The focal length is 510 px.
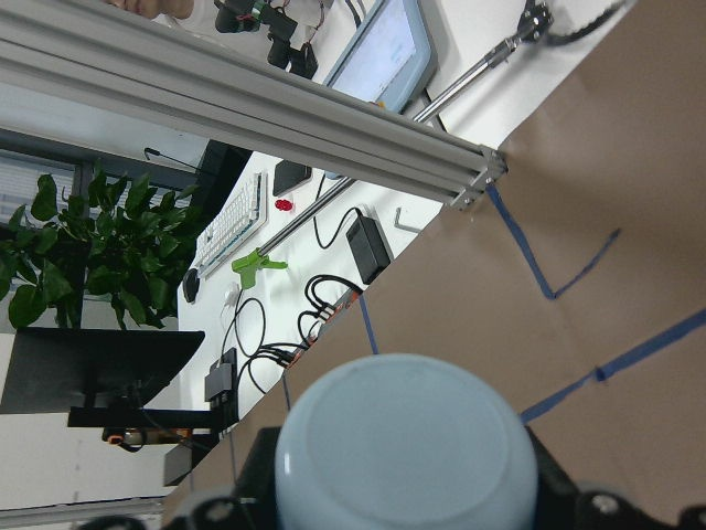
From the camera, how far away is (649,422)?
36.4 cm

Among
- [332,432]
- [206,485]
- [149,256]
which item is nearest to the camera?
[332,432]

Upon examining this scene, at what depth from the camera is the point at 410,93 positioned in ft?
2.406

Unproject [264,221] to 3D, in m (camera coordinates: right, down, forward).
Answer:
(-0.216, -0.092, 1.164)

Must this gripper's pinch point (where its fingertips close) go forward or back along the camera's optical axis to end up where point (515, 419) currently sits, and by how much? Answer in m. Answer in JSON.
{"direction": "back", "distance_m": 0.035}

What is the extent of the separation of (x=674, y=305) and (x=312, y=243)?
0.678m

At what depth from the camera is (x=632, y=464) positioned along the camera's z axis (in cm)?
36.9

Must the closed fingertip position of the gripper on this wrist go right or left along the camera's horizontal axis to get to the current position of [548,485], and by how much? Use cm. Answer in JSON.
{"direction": "right", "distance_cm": 3.3}

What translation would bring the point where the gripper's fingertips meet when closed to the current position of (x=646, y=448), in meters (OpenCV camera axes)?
(0.195, 0.073, 0.203)

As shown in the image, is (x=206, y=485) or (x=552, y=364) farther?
(x=206, y=485)

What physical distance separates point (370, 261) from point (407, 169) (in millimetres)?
303

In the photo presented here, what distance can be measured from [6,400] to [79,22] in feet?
3.351

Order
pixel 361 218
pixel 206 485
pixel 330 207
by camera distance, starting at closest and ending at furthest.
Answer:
pixel 361 218, pixel 330 207, pixel 206 485

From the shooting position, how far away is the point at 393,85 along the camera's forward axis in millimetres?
767

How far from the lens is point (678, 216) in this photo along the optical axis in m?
0.367

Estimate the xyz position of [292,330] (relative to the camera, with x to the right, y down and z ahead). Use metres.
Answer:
(-0.127, 0.132, 0.982)

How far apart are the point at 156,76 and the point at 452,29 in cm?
50.5

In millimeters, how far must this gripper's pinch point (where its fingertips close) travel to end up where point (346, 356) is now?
536

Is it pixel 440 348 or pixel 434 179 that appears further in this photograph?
pixel 440 348

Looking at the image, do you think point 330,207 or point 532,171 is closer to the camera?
point 532,171

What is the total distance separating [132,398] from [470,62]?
3.160 ft

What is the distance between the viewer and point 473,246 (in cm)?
52.7

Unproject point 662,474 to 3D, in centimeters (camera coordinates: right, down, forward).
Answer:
(21.0, 14.7, 35.2)

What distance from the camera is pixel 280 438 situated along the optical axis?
12.4cm

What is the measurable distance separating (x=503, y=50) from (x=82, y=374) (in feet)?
3.098

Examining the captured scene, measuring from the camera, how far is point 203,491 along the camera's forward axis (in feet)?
3.453

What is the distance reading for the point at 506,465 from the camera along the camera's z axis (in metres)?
0.112
